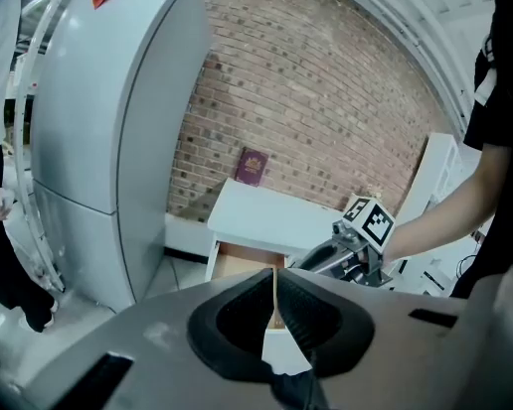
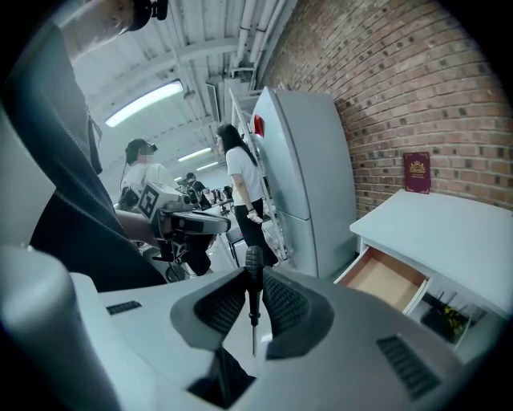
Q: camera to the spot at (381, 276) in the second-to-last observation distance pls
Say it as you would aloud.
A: Two hundred twelve millimetres
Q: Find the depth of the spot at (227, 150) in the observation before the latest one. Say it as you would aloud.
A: Eight hundred eighty-seven millimetres
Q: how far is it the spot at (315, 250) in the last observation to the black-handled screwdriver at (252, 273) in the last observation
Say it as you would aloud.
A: Eight hundred forty-nine millimetres
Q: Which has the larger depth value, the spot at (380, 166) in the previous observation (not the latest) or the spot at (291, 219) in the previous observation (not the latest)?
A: The spot at (380, 166) in the previous observation (not the latest)
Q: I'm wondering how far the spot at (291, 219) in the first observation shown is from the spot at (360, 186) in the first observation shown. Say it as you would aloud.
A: Eight hundred fifty-three millimetres
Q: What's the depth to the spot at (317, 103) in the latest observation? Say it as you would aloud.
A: Six hundred nine millimetres
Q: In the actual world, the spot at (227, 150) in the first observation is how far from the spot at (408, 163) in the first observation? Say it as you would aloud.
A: One thousand seven hundred twenty-seven millimetres
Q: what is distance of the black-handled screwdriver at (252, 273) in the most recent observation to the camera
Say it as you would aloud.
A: One hundred three millimetres
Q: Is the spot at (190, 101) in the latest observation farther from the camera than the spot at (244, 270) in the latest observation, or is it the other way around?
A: The spot at (190, 101) in the latest observation
